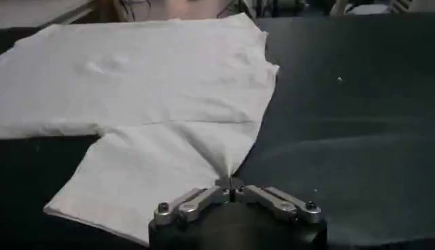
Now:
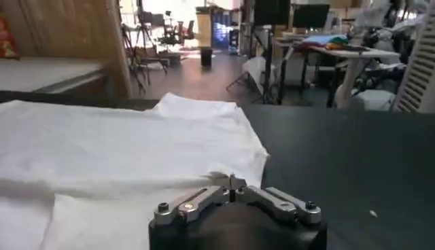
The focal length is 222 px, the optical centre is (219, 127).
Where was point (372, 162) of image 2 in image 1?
[339, 53]
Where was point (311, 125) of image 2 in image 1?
[297, 32]
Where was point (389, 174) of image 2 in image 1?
[348, 58]
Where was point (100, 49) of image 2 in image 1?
out of view
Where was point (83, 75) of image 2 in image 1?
[79, 7]
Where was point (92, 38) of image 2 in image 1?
out of view
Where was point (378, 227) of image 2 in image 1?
[333, 85]
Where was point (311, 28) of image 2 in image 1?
out of view
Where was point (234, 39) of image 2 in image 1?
out of view
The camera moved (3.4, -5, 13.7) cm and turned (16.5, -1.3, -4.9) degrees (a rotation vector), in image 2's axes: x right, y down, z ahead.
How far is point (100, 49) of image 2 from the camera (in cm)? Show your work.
Same point in image 1: out of view, so can't triangulate
Estimated depth ≈ 120.9 cm
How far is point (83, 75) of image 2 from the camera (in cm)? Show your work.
Same point in image 1: (79, 7)
Lens distortion: small
Corrected for the turn = (79, 7) rotated by (-16.5, 1.3, 4.9) degrees = (107, 72)
Parallax in x = 107 - 83 = 24 px
Pixels from centre = 107 - 219 = -112 px
Depth = (focal length * move right - pixels from centre * move ahead) / parallax = (222 * 3.4 - (-112) * 13.7) / 24 = (754.8 - (-1534.4)) / 24 = 2289.2 / 24 = 95.4 cm
